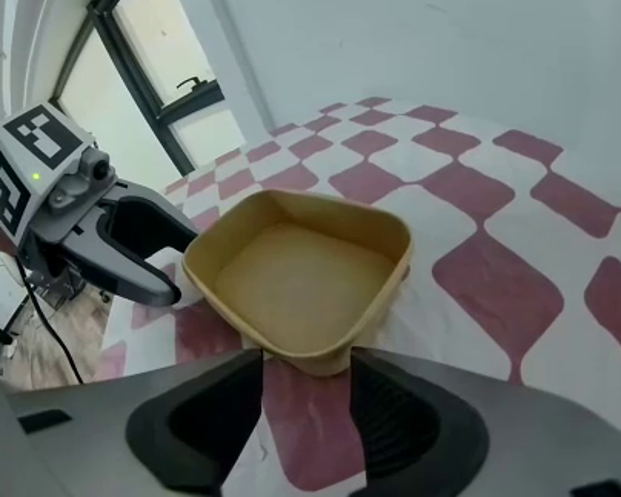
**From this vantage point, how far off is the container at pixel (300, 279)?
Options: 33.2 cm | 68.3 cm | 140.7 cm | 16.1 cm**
16.1 cm

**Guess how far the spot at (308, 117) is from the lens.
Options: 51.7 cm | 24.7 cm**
51.7 cm

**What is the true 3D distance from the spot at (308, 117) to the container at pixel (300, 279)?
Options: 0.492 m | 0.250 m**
0.492 m

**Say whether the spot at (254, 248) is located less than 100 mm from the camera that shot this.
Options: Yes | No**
No

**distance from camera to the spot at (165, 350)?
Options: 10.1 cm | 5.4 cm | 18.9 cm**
18.9 cm

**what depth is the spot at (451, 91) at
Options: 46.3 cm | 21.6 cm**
46.3 cm

